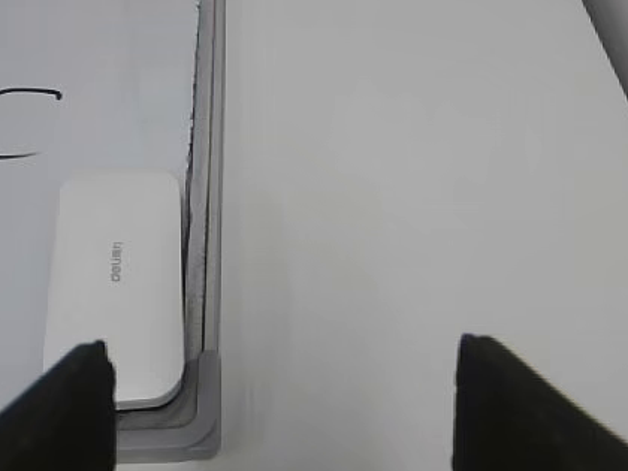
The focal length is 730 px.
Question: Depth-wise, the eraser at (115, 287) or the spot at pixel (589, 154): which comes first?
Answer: The eraser at (115, 287) is nearer.

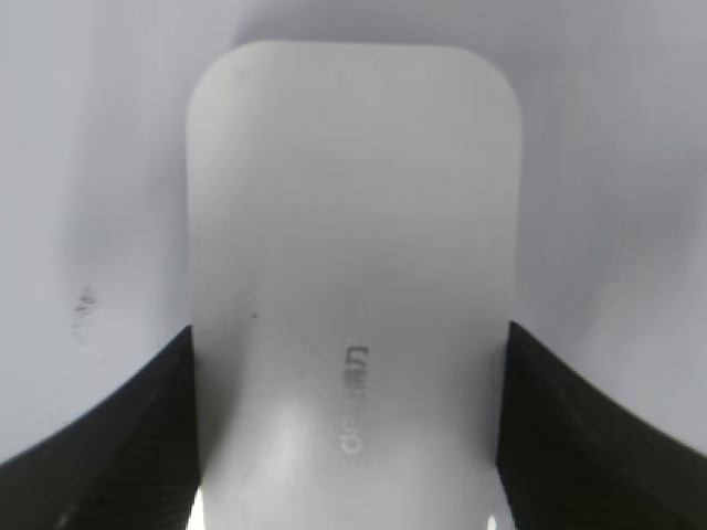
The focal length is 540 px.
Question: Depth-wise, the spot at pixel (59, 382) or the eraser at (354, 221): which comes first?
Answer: The eraser at (354, 221) is nearer.

